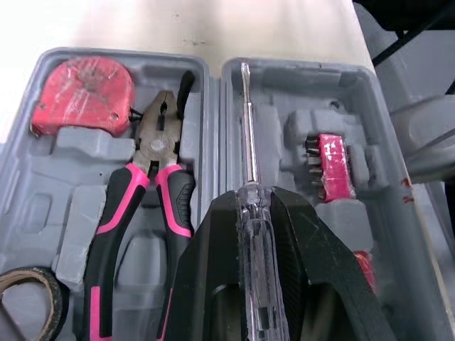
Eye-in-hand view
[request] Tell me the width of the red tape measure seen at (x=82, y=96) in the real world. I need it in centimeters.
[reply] 6 cm
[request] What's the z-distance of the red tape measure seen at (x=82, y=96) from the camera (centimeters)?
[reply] 18 cm
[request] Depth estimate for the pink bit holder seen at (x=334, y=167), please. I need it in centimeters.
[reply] 17 cm
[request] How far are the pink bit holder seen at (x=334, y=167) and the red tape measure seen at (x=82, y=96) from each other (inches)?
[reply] 7 in
